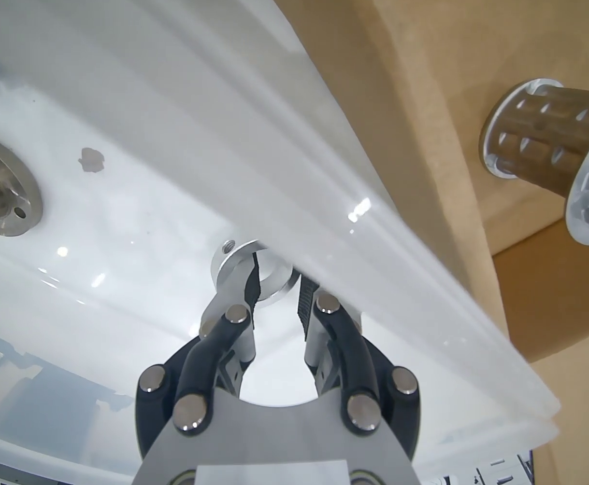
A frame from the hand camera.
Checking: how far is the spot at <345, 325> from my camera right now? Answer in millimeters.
84 mm from the camera.
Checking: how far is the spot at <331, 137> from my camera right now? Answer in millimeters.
108 mm from the camera.
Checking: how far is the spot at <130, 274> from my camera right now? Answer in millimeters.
156 mm from the camera.
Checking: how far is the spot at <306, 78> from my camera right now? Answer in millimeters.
95 mm from the camera.
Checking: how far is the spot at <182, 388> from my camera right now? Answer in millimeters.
63 mm from the camera.
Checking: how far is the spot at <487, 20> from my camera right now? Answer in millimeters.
84 mm from the camera.
